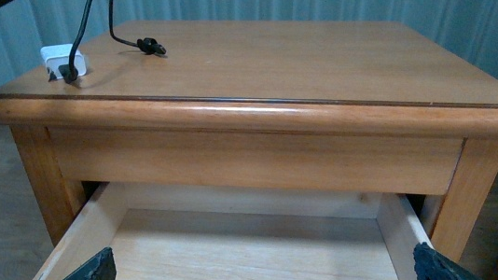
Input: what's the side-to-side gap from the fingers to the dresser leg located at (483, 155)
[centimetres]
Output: right: 21.6cm
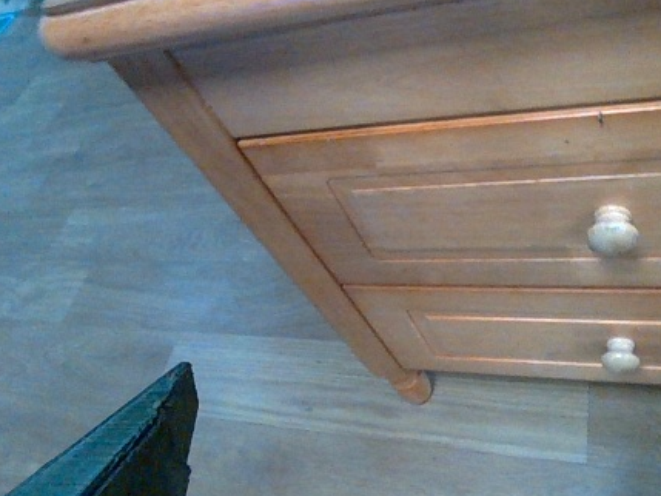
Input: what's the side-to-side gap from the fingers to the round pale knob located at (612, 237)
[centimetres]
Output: right: 10.2cm
